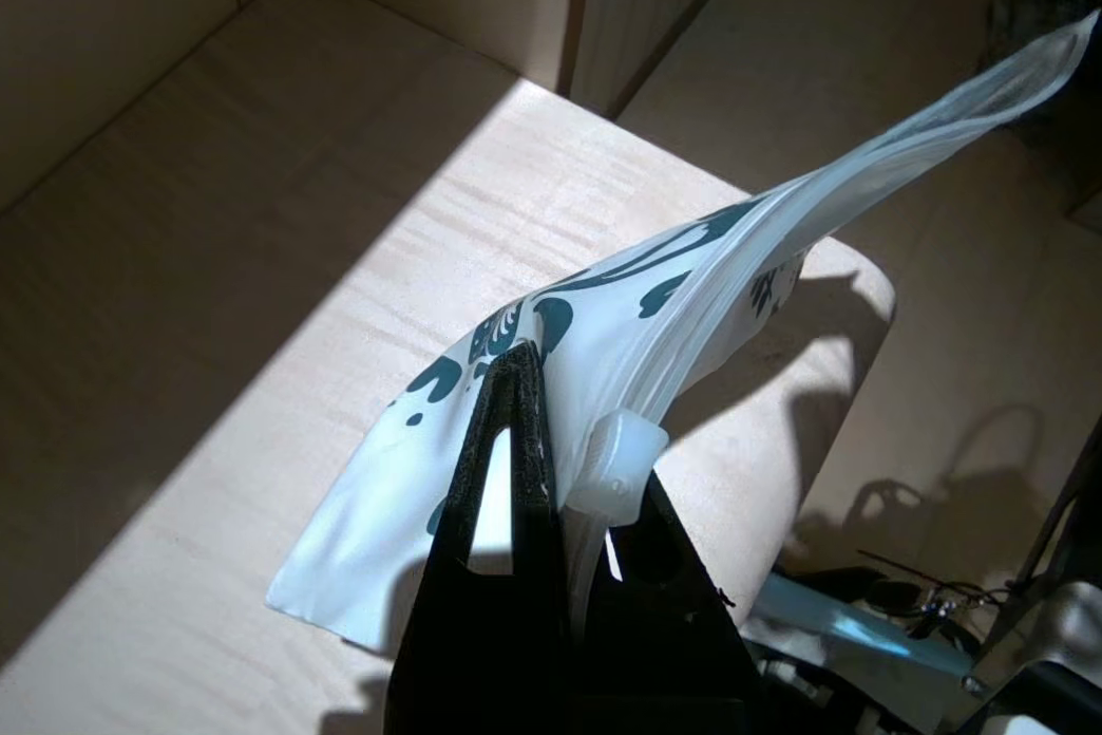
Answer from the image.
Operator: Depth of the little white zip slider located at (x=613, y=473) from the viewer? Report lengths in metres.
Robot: Close to 0.084 m.
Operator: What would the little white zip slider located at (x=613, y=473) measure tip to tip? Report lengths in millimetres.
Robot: Looks like 14 mm.
